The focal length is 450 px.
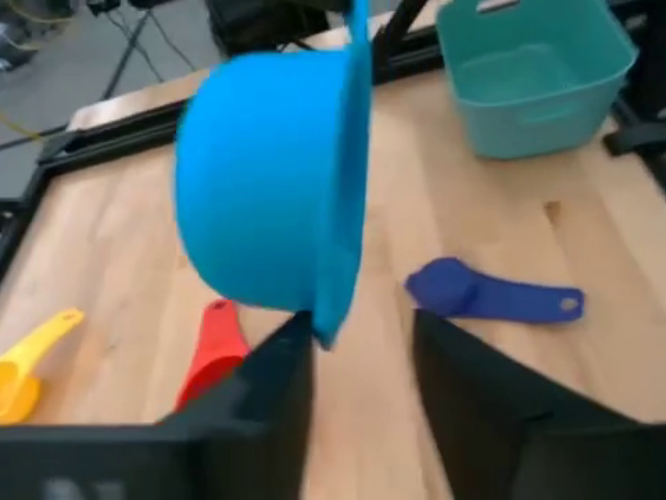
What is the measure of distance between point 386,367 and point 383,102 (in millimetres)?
341

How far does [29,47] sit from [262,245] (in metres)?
4.46

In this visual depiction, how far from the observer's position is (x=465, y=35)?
0.52 m

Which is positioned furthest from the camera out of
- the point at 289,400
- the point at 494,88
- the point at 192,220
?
the point at 494,88

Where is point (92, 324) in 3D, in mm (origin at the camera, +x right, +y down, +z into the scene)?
(-256, 79, 470)

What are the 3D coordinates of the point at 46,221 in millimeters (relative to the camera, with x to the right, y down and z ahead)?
(-395, -39, 608)

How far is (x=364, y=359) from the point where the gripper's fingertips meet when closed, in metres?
0.26

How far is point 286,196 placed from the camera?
0.09m

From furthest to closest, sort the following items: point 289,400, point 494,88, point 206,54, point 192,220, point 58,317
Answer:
1. point 206,54
2. point 494,88
3. point 58,317
4. point 192,220
5. point 289,400

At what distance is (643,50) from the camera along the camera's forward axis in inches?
21.41

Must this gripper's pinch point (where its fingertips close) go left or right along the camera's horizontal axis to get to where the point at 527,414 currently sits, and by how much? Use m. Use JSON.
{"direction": "right", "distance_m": 0.018}

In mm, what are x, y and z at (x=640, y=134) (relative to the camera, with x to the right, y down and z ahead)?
(279, -105, 411)

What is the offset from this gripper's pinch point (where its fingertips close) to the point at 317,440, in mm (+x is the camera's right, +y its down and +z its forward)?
(-20, 123, 225)

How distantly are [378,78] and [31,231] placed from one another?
51.0cm

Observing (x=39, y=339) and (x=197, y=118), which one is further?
(x=39, y=339)

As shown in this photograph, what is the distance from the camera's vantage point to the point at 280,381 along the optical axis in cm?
6.8

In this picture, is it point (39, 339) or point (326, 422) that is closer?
point (326, 422)

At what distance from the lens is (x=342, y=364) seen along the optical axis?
0.37m

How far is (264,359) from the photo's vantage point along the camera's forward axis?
0.08 meters

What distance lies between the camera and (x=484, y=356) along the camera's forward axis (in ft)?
0.26

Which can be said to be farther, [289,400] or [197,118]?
[197,118]

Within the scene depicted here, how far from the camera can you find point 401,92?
55.6 cm

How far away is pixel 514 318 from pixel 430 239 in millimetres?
105

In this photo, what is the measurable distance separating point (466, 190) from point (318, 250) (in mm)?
372

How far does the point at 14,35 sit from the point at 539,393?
462.0cm

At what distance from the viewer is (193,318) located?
436mm

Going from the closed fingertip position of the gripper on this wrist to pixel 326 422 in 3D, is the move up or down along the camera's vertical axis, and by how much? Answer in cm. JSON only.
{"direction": "down", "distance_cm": 11.2}
